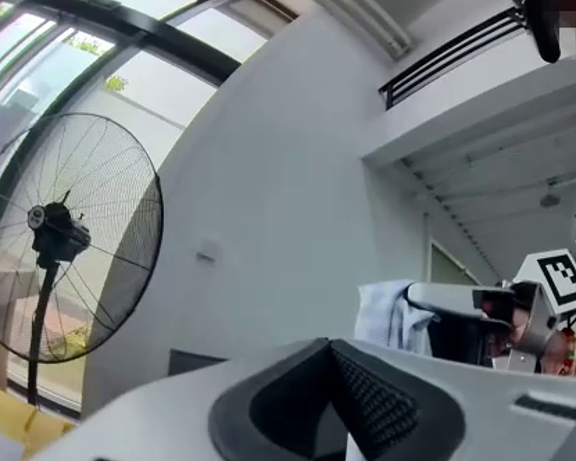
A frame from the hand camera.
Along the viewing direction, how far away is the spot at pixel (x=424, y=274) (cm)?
184.9 cm
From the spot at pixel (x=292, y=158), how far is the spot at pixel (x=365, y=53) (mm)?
2328 mm
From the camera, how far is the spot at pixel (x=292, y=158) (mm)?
1305 mm
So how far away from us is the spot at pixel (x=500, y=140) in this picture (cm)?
114.6 cm
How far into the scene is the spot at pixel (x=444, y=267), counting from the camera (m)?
2.486 m
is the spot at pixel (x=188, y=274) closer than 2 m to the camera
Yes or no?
yes
